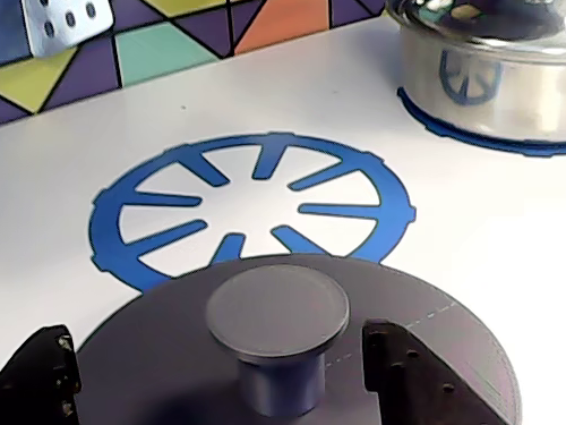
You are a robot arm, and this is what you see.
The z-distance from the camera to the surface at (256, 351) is 0.13m.
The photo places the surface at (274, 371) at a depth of 0.13m.
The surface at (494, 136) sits 0.24m from the camera.
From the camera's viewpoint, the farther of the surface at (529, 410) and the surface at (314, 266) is the surface at (314, 266).
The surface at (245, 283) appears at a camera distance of 0.15m.
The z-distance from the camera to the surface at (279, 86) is 0.30m.
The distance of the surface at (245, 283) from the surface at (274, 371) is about 0.02m.
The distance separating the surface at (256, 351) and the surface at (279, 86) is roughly 0.19m.
